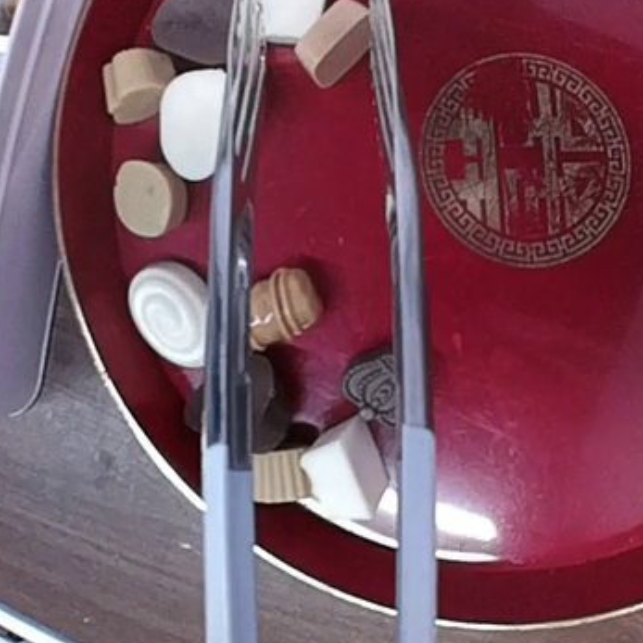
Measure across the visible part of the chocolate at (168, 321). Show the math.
Physical size ~ 3.2 cm
Endpoints: (168, 262), (168, 360)
Apparent size = 360 - 262 = 98 px
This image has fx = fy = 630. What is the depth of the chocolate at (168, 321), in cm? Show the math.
Depth = focal length * physical size / apparent size = 630 * 3.2 / 98 = 20.6 cm
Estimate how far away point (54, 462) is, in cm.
23.2
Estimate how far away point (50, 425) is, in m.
0.230
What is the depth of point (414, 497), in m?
0.086
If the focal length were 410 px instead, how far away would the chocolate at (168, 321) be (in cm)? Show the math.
Depth = focal length * physical size / apparent size = 410 * 3.2 / 98 = 13.4 cm
